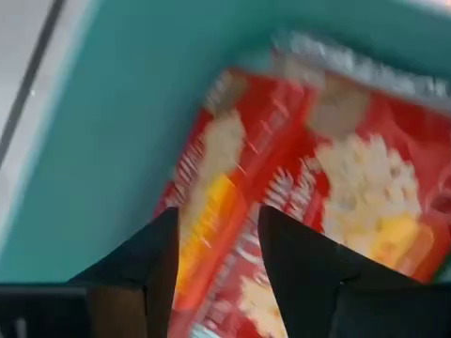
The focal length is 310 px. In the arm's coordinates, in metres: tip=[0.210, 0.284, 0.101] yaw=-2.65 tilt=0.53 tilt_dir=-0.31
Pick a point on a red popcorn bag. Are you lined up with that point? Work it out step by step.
Red popcorn bag: at (331, 178)
Going straight down, the gripper lands at: (247, 211)
Gap right in the picture ≈ 0.038 m
Gap up in the picture ≈ 0.017 m
Picture right, in the arm's axes = (cos(yaw), sin(yaw)) = (cos(-2.65), sin(-2.65)) = (-0.882, -0.472)
Picture up, in the arm's axes = (-sin(yaw), cos(yaw)) = (0.472, -0.882)
Move = gap right × picture right + gap up × picture up = 0.038 × (-0.882, -0.472) + 0.017 × (0.472, -0.882) = (-0.025, -0.033) m
Goal = tip + move = (0.210, 0.284) + (-0.025, -0.033) = (0.185, 0.251) m
Distance to move = √((-0.025)² + (-0.033)²) = 0.041 m
Lined up (within 0.02 m)? 0.041 ≥ 0.02, so no
